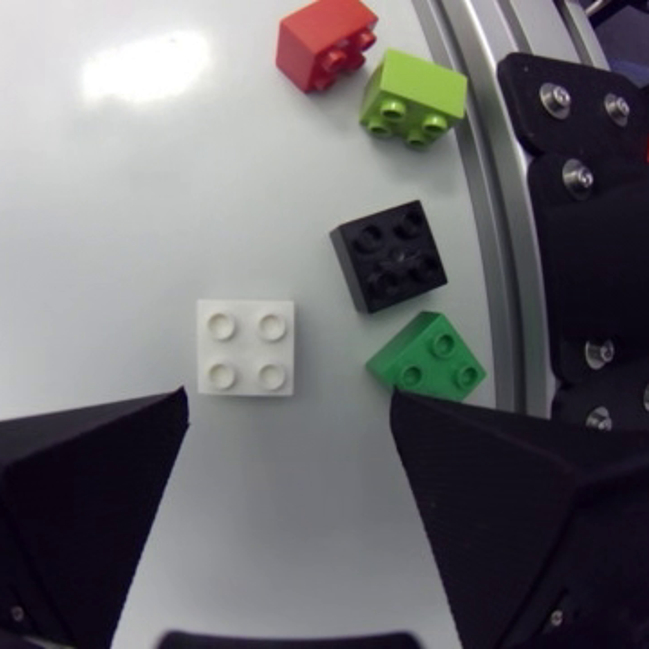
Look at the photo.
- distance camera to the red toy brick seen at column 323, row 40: 119 mm
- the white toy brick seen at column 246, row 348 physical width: 31 mm
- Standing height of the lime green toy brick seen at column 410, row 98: 31 mm
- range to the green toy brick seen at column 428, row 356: 136 mm
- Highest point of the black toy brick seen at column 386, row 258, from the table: 22 mm
